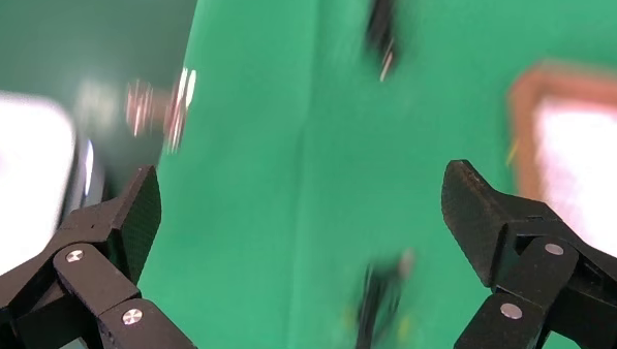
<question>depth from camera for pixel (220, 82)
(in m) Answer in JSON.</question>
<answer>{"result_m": 0.499}</answer>
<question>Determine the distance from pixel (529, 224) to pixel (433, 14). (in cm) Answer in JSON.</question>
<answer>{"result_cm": 52.6}</answer>
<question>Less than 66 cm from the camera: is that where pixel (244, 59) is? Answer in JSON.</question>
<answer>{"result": true}</answer>
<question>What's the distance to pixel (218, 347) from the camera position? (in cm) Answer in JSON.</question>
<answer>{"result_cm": 42.0}</answer>
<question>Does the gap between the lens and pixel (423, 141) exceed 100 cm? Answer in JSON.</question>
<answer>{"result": false}</answer>
